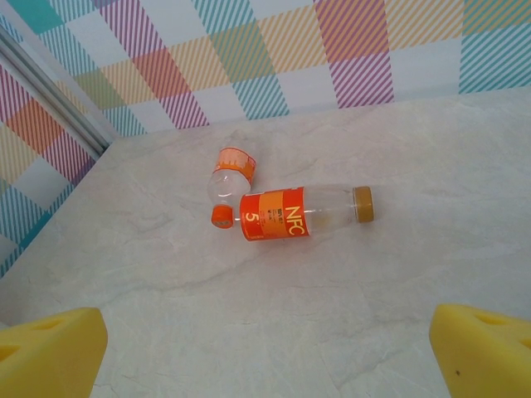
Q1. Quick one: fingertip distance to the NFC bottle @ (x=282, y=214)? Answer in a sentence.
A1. The NFC bottle @ (x=282, y=214) lies roughly 10.8 in from the fingertips.

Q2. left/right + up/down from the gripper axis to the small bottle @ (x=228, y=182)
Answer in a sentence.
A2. The sideways and vertical offset from the gripper's axis to the small bottle @ (x=228, y=182) is 1.9 in left and 4.0 in down.

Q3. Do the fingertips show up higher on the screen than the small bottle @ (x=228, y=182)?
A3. No.

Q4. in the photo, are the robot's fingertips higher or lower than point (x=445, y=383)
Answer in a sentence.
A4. The robot's fingertips are higher in the photo.

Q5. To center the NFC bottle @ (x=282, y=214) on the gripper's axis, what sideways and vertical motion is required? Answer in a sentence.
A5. To line the gripper up with the NFC bottle @ (x=282, y=214) in its own frame, it should move 0.8 in right and 4.1 in down.

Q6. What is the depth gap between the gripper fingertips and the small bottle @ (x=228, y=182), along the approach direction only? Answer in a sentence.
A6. In the pointing direction, the distance still to close between the jaws and the small bottle @ (x=228, y=182) is 13.2 in.

